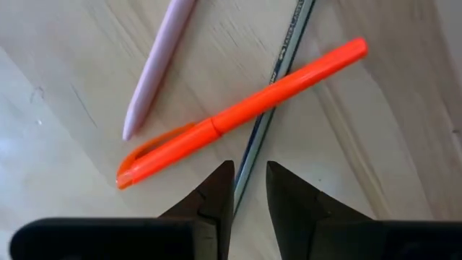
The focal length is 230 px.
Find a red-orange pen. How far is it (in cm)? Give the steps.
Position in the image: (203, 133)
Edges: (118, 176), (364, 42)
Apparent size = sqrt((364 - 118)**2 + (176 - 42)**2) = 280 px
Physical size ~ 13.6 cm
Distance from the camera = focal length * physical size / apparent size = 230 * 13.6 / 280 = 11.2 cm
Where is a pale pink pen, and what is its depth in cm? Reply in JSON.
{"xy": [153, 76], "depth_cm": 11.8}
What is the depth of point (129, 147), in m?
0.129
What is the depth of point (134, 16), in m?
0.113
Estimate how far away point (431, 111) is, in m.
0.126
